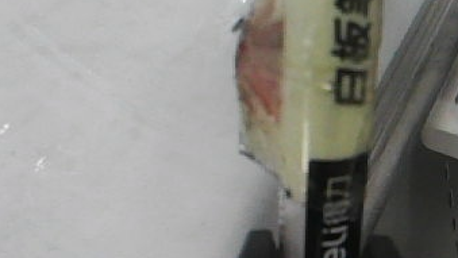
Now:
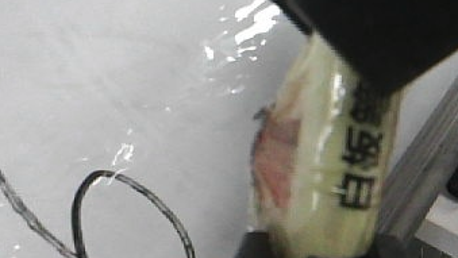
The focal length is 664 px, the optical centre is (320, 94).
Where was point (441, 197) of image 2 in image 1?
[455, 106]
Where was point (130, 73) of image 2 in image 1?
[52, 14]
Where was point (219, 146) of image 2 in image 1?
[174, 81]
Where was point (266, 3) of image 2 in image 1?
out of view
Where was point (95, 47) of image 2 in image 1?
out of view
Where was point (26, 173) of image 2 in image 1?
out of view
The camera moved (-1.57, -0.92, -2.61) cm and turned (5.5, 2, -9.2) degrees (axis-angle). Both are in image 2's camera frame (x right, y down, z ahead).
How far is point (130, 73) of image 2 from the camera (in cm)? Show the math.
Match in image 1: (52, 14)
Lens distortion: small
Corrected for the turn = (52, 14) rotated by (-5.5, -2, 9.2) degrees = (39, 33)
Parallax in x = 39 - 130 = -91 px
Pixels from centre = 39 - 320 = -281 px
Depth = (focal length * move right - pixels from centre * move ahead) / parallax = (664 * (-1.57) - (-281) * (-2.61)) / (-91) = (-1042.48 - 733.41) / (-91) = -1775.89 / (-91) = 19.5 cm
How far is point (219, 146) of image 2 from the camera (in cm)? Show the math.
Match in image 1: (174, 81)
Lens distortion: small
Corrected for the turn = (174, 81) rotated by (-5.5, -2, 9.2) degrees = (148, 119)
Parallax in x = 148 - 219 = -71 px
Pixels from centre = 148 - 320 = -172 px
Depth = (focal length * move right - pixels from centre * move ahead) / parallax = (664 * (-1.57) - (-172) * (-2.61)) / (-71) = (-1042.48 - 448.92) / (-71) = -1491.4 / (-71) = 21.0 cm
